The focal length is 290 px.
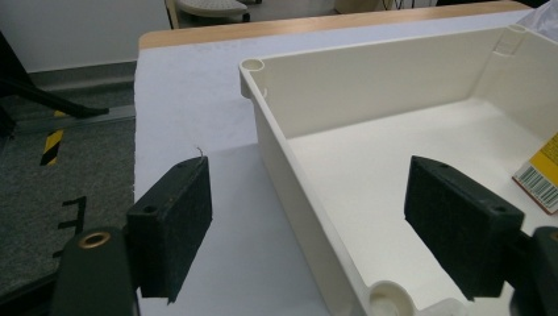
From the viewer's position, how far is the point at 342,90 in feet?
0.863

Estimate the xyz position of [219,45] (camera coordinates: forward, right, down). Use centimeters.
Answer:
(39.4, -8.3, -15.6)

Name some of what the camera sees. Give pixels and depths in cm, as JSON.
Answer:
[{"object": "bin wall", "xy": [369, 65], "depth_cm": 25.5}]

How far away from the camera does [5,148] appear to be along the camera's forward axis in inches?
41.26

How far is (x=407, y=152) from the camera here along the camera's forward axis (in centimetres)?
27.0

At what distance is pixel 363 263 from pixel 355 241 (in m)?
0.017

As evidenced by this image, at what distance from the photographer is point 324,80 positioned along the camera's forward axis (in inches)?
9.81

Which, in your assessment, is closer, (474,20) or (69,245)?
(69,245)

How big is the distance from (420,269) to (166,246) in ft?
0.605

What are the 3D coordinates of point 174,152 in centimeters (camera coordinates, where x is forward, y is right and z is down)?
(25.9, -9.5, -0.6)

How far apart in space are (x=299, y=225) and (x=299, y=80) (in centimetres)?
12.3

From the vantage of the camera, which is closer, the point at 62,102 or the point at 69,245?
the point at 69,245

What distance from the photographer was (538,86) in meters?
0.278

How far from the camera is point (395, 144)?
10.91 inches

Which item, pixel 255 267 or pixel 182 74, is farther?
pixel 182 74

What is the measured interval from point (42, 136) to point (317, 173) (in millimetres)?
1275

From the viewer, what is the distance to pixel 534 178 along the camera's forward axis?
23.2 centimetres

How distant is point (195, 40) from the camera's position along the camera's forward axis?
439 millimetres
